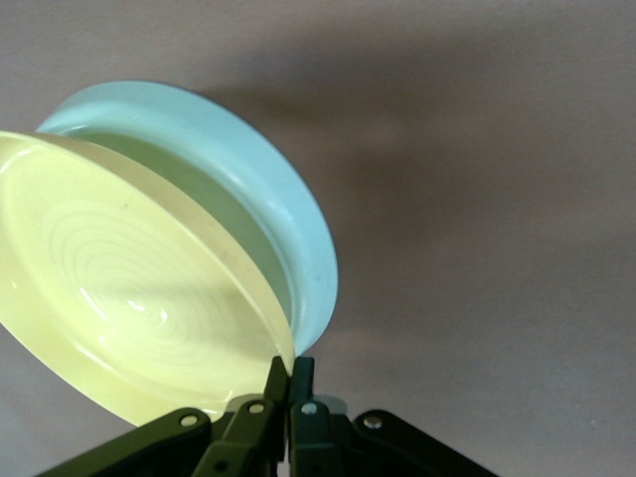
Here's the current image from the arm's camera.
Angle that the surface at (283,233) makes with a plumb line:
31 degrees
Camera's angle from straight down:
35 degrees
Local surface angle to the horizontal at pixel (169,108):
78 degrees
